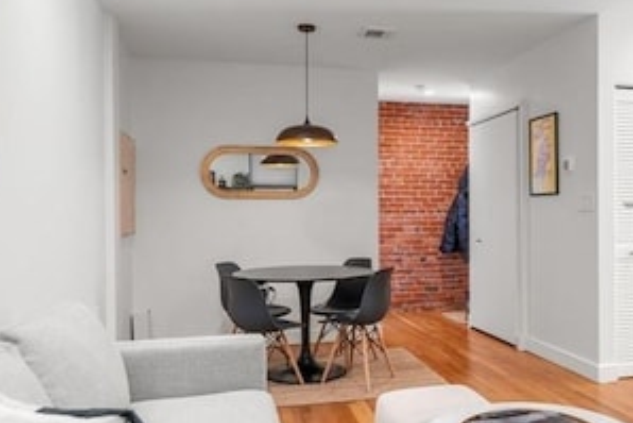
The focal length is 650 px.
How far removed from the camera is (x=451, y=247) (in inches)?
294

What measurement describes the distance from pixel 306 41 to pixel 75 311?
10.4 feet

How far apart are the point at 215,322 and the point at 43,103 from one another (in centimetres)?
316

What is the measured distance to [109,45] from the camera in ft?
15.2

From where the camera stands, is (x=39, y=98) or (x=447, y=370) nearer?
(x=39, y=98)

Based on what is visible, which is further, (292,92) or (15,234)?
(292,92)

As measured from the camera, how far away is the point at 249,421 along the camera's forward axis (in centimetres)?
225

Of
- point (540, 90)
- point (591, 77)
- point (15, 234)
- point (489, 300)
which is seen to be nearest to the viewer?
point (15, 234)

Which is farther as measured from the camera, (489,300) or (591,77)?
(489,300)

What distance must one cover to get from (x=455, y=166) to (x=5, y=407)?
6.90 metres

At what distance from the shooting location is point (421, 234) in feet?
25.0

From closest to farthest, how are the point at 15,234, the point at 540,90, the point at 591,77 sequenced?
the point at 15,234 → the point at 591,77 → the point at 540,90

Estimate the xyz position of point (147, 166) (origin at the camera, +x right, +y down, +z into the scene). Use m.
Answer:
(-1.40, -0.38, 5.79)

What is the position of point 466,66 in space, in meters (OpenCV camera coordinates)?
(1.37, -1.31, 5.73)

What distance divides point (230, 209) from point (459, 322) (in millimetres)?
2717

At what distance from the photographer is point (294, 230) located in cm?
594

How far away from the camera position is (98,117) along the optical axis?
439 cm

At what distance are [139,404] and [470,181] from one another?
4.63 m

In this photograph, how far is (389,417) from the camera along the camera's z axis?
268 cm

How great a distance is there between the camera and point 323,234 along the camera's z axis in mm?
5953

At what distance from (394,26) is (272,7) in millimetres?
876

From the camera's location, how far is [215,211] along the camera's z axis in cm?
588

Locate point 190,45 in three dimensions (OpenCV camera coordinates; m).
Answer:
(-0.96, -1.31, 5.31)
